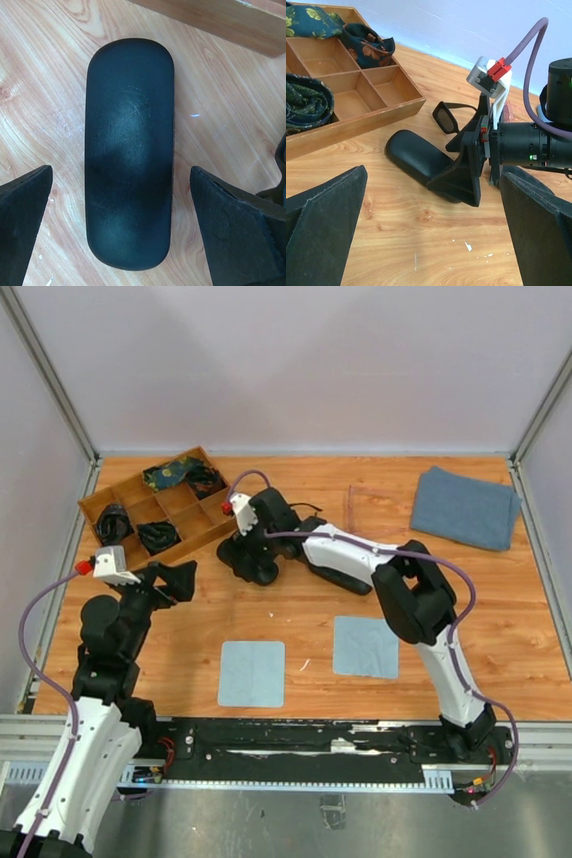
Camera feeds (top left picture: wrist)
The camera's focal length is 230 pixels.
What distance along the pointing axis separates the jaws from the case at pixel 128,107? It's 3.0 cm.
